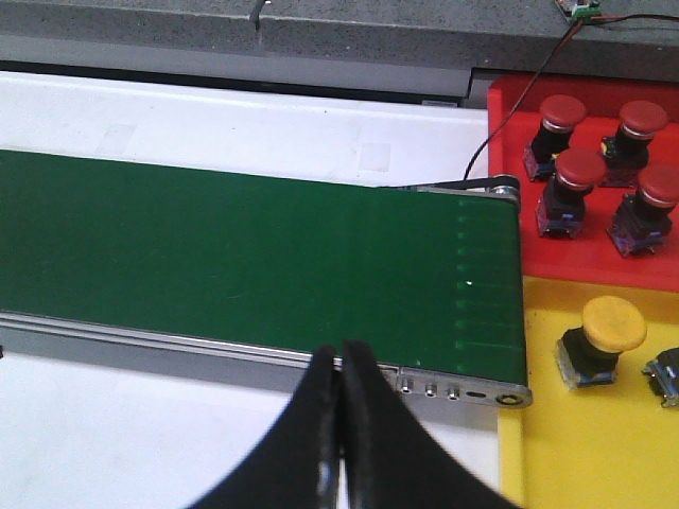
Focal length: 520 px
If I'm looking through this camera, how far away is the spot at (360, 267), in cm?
About 36.7 cm
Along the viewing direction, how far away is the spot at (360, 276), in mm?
About 363 mm
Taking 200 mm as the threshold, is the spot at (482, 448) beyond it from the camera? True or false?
True
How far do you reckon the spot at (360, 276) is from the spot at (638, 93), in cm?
About 36.2 cm
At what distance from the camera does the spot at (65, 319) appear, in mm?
About 349 mm
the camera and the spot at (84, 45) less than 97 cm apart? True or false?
True
